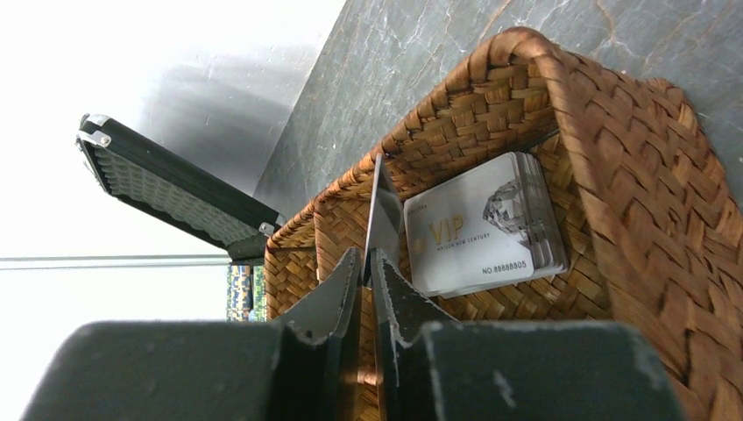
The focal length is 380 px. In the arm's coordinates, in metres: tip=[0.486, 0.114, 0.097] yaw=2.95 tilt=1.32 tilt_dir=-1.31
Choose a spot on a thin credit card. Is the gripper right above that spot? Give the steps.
Thin credit card: at (383, 206)
Where the gripper would land: (477, 258)
Gap right in the picture ≈ 0.000 m
Gap up in the picture ≈ 0.020 m
Picture right, in the arm's axes = (cos(yaw), sin(yaw)) = (cos(2.95), sin(2.95)) = (-0.982, 0.190)
Picture up, in the arm's axes = (-sin(yaw), cos(yaw)) = (-0.190, -0.982)
Move = gap right × picture right + gap up × picture up = 0.000 × (-0.982, 0.190) + 0.020 × (-0.190, -0.982) = (-0.004, -0.020) m
Target = tip + move = (0.486, 0.114) + (-0.004, -0.020) = (0.482, 0.094) m
Distance to move = √((-0.004)² + (-0.020)²) = 0.02040 m
Lined up (within 0.02 m)? 0.02040 ≥ 0.02, so no
